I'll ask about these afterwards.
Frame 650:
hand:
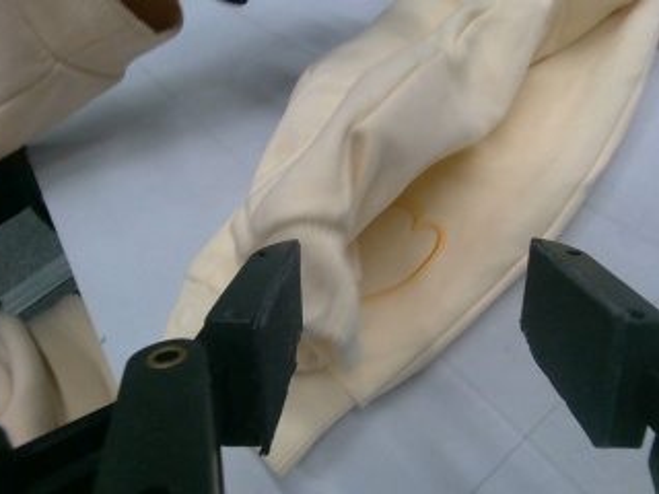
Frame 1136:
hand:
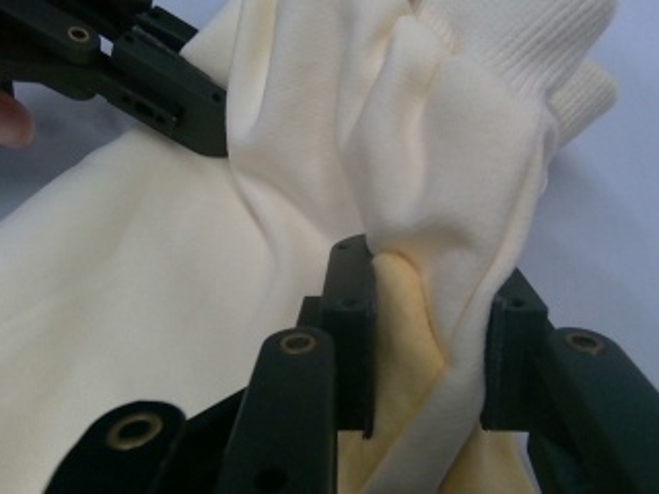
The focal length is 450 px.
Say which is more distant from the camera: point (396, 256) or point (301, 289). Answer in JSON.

{"answer": "point (301, 289)"}

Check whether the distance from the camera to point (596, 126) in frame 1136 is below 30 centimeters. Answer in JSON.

{"answer": true}

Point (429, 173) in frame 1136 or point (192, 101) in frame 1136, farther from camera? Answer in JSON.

{"answer": "point (192, 101) in frame 1136"}

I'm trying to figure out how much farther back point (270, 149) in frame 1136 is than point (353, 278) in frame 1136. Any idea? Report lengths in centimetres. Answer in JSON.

{"answer_cm": 3.4}

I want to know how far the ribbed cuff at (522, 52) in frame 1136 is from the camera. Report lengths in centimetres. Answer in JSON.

{"answer_cm": 7.2}

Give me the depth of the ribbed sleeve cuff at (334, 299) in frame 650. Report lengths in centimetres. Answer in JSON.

{"answer_cm": 14.0}

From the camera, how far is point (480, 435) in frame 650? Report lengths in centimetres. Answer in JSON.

{"answer_cm": 14.9}

